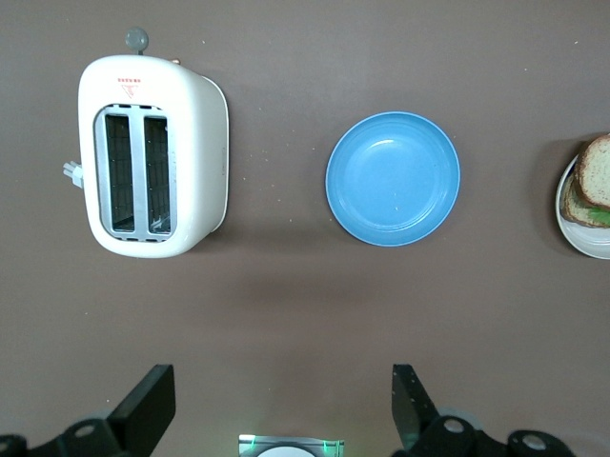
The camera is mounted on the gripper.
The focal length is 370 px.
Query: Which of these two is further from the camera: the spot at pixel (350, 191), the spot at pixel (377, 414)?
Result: the spot at pixel (377, 414)
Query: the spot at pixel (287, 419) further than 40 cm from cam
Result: yes
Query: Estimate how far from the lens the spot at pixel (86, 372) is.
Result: 65.1 cm
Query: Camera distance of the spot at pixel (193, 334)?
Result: 63.2 cm
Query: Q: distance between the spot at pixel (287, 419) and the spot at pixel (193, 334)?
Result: 23.4 cm
